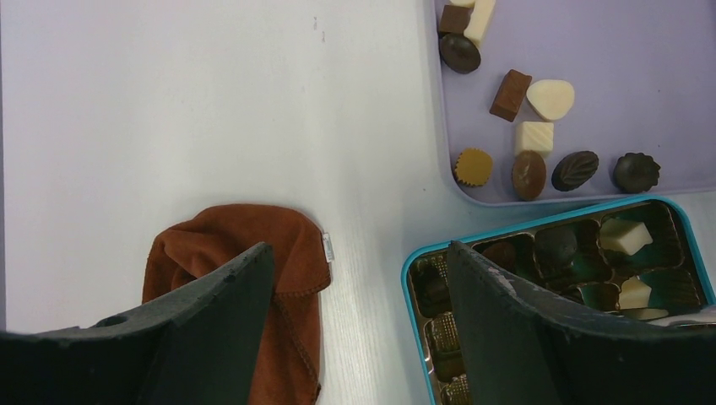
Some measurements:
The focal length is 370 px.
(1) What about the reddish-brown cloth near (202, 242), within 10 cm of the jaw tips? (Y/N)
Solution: N
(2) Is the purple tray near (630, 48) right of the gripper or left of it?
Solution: right
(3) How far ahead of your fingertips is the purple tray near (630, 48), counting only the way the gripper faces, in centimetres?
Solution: 19.8
